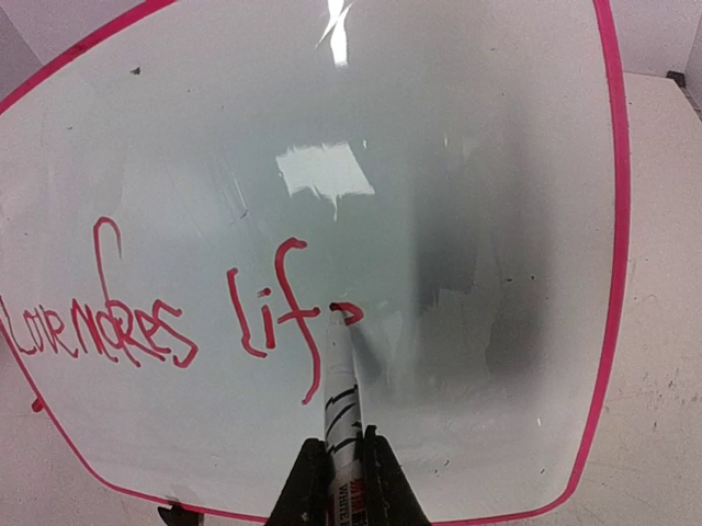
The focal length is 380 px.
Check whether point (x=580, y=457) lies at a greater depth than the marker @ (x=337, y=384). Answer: yes
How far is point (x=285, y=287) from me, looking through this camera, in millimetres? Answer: 136 mm
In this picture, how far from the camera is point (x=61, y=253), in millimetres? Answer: 149 mm
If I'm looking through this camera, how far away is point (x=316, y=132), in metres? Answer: 0.113 m
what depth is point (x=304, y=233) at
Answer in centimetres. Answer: 12.7 cm
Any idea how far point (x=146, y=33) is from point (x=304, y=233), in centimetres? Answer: 9.5 cm
